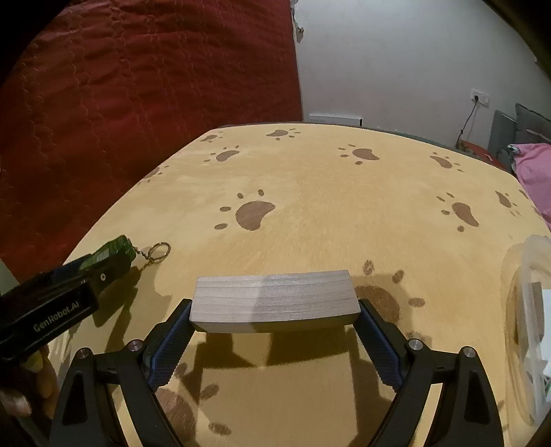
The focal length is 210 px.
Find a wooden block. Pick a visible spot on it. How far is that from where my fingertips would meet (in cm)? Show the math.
Where the fingertips would meet: pixel (278, 301), depth ~ 12.9 cm
Wooden block: pixel (297, 301), depth ~ 10.6 cm
Ahead = object depth - fingertip depth = 10.6 - 12.9 = -2.3 cm
Right of the fingertips ~ 0.9 cm
Down from the fingertips ~ -0.6 cm
Straight-line distance = sqrt(ahead**2 + right**2 + down**2) = sqrt((-2.3)**2 + 0.9**2 + (-0.6)**2) = 2.5 cm
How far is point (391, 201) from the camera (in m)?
0.20
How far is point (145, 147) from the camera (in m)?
0.34
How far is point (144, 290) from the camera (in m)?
0.16
